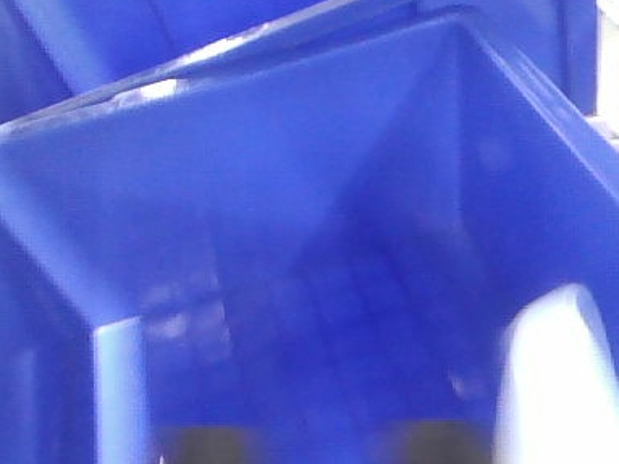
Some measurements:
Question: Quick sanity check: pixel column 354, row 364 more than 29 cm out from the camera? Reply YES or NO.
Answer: YES.

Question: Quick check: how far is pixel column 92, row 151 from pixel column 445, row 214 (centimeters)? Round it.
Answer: 25

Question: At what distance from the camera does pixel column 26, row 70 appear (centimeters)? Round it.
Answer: 74

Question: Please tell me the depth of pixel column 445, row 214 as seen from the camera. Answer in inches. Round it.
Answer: 23

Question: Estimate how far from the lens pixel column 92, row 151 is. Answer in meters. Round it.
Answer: 0.50

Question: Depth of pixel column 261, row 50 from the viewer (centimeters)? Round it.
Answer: 51

